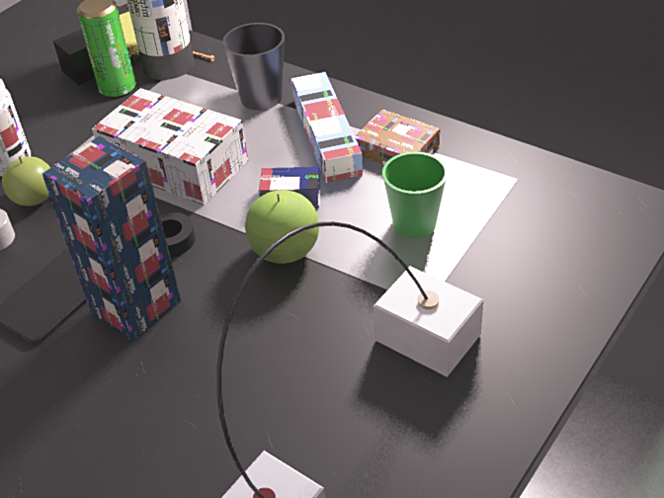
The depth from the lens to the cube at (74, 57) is 1311mm.
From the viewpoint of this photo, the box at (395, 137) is 1158mm away.
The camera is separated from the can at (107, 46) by 1250mm.
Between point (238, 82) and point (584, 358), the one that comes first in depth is point (584, 358).
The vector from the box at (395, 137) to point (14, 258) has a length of 482mm.
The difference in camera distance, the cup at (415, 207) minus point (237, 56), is -177mm.
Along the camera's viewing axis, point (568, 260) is 1027mm out.
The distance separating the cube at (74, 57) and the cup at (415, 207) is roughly 587mm.
